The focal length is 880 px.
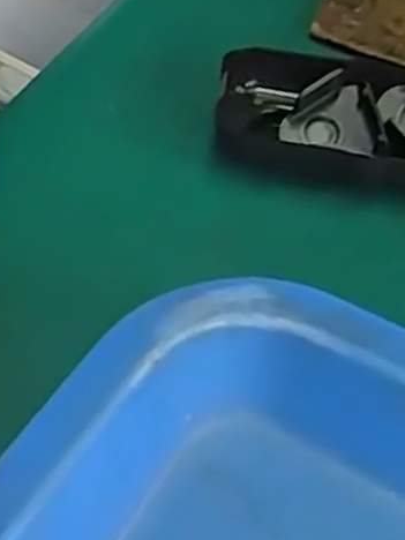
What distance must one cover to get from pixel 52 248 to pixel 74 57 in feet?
0.29

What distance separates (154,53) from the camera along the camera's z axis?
364mm

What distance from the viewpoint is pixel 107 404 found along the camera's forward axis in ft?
0.76

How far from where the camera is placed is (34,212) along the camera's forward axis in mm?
326

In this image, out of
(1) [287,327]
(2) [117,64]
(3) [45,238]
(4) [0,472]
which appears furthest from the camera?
(2) [117,64]

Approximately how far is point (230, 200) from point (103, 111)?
65 millimetres

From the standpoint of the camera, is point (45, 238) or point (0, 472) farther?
point (45, 238)

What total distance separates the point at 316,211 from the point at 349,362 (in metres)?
0.10

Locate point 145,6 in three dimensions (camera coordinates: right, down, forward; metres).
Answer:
(-0.026, -0.120, 0.389)

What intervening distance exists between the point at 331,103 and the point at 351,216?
49mm

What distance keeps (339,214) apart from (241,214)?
3.6cm

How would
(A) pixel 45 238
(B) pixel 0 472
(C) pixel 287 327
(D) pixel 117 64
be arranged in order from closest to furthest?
(B) pixel 0 472 < (C) pixel 287 327 < (A) pixel 45 238 < (D) pixel 117 64

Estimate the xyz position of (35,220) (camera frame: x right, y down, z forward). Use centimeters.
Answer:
(-6.2, -1.8, 32.5)

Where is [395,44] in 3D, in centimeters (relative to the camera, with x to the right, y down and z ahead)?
(8.5, -9.9, 38.2)

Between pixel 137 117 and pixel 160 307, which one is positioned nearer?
pixel 160 307

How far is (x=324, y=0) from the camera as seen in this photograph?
39.4 cm

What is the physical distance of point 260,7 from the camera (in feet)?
1.27

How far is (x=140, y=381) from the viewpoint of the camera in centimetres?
23.8

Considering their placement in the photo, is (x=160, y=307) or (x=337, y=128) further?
(x=337, y=128)

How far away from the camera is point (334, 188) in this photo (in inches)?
12.69

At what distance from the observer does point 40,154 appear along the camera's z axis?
330 mm

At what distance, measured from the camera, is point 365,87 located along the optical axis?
335mm
